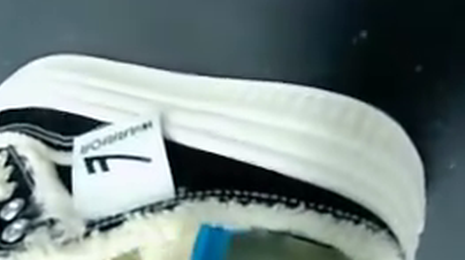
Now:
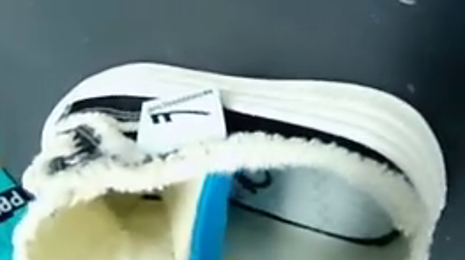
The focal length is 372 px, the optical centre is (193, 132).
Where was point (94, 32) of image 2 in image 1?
[2, 35]
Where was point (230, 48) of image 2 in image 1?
[127, 5]
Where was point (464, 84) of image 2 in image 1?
out of view
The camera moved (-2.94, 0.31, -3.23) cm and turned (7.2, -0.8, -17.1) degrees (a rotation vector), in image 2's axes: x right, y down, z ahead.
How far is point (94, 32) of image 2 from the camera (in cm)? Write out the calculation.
In image 1: (2, 35)
Lens distortion: too large to triangulate
Estimated depth ≈ 25.5 cm
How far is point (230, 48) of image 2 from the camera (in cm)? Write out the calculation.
In image 1: (127, 5)
Lens distortion: too large to triangulate
Estimated depth ≈ 18.0 cm
